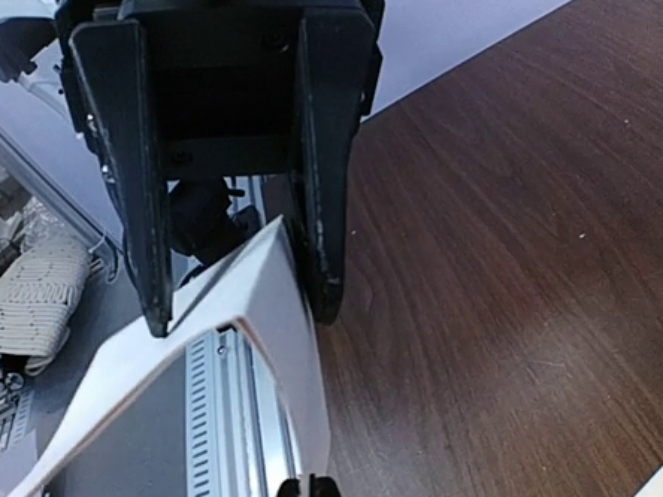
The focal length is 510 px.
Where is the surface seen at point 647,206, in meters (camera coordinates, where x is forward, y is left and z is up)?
(0.377, -0.271, 0.033)

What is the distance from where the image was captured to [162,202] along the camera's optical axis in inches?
4.46

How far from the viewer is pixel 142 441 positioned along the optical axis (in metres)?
0.500

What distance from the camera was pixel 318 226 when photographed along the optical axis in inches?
4.40

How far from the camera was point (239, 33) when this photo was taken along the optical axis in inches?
5.09

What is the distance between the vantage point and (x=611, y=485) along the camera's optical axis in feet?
0.871

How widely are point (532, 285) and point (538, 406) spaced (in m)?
0.106

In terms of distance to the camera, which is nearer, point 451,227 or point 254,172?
point 254,172

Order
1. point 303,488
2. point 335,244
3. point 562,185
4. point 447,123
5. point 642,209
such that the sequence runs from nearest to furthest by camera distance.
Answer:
point 303,488 < point 335,244 < point 642,209 < point 562,185 < point 447,123

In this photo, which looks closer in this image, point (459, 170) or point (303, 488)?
point (303, 488)

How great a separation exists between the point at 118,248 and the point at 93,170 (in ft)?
0.485

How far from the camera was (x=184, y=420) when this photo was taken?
1.609ft

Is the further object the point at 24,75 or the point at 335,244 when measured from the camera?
the point at 24,75

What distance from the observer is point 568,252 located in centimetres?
39.5

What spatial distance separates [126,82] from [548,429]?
1.078 feet

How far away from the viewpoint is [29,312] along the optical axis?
0.681 metres

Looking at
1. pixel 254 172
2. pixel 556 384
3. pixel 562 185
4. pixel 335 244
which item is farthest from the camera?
pixel 562 185

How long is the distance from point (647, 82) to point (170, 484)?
645 mm

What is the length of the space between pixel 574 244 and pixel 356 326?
8.22 inches

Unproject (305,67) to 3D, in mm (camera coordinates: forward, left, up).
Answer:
(120, 6, 45)

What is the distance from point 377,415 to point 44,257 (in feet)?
2.132

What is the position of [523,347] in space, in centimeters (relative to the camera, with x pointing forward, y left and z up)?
(36.6, -14.7, -7.6)

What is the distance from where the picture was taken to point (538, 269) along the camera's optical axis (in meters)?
0.401
